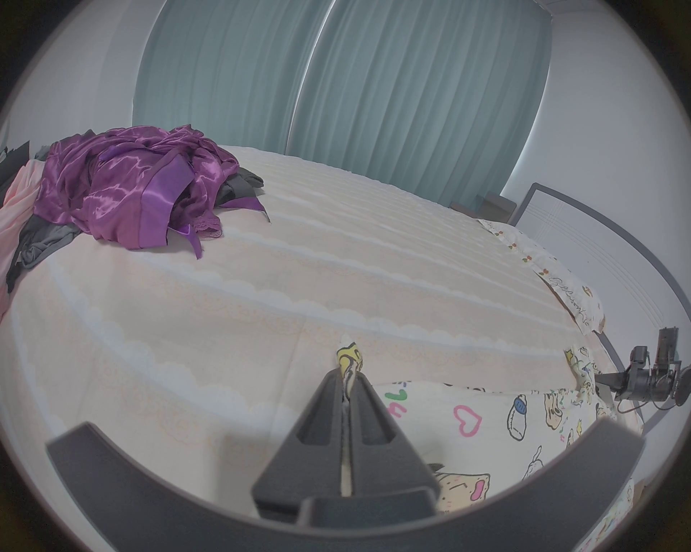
Which object lies further away from the lens, point (230, 159) or point (386, 383)?
Point (230, 159).
Would you say point (244, 140) is behind point (268, 230), depth-wise, from the camera's view?
Yes.
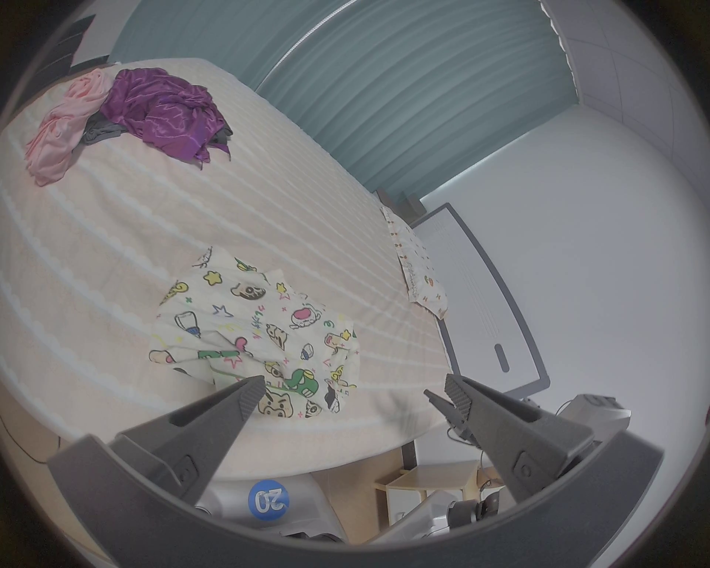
Which object lies further away from the lens, point (411, 360) or point (450, 333)?
Point (450, 333).
Would you say point (378, 134) is behind point (443, 165), depth-wise, from the camera's view?
No.
